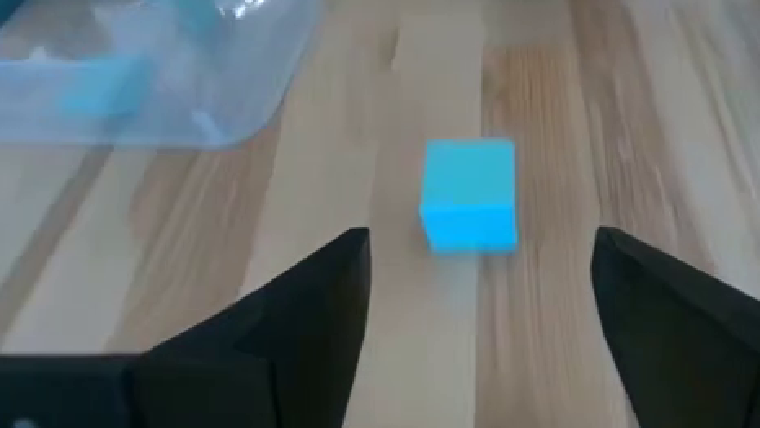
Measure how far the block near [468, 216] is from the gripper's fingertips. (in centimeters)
6.6 cm
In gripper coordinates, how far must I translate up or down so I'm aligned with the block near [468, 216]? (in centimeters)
2.3 cm down
